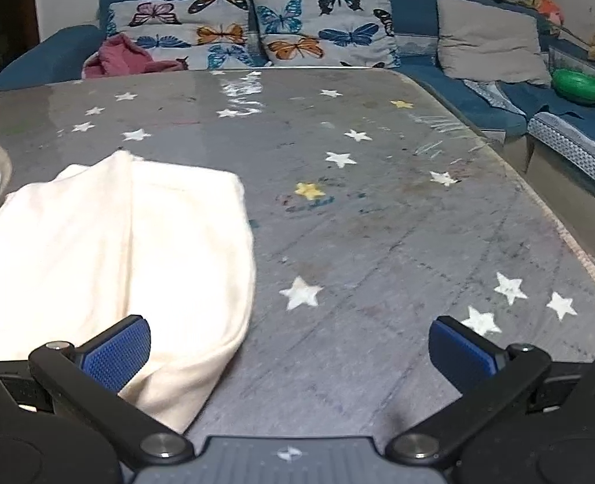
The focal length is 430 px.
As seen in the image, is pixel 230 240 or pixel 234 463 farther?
pixel 230 240

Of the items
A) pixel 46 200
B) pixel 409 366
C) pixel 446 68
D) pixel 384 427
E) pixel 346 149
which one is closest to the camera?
pixel 384 427

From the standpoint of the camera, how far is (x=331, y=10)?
1.63 meters

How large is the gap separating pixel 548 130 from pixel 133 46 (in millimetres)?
1553

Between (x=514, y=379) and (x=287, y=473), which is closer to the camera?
(x=287, y=473)

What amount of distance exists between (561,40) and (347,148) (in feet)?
7.44

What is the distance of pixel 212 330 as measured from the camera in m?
0.18

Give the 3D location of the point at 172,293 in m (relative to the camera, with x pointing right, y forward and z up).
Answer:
(-0.059, 0.199, -0.025)

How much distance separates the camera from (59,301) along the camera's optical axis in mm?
177

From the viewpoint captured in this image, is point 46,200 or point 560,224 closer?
point 46,200

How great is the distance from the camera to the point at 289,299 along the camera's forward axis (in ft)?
0.76

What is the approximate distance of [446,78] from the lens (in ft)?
5.63

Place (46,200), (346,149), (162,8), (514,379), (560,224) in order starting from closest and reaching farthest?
(514,379)
(46,200)
(560,224)
(346,149)
(162,8)

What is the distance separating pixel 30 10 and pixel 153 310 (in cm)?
216.1

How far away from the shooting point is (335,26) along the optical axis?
1657 mm

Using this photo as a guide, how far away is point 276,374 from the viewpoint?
19.2cm

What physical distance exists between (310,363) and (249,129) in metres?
0.27

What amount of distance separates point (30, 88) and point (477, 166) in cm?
58.8

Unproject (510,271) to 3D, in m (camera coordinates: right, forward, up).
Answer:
(0.137, 0.253, -0.020)

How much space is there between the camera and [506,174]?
35.4 cm

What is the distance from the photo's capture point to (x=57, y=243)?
0.20m

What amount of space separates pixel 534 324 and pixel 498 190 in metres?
0.15

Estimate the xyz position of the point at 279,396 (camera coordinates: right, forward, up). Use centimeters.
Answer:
(-0.8, 18.3, -6.9)
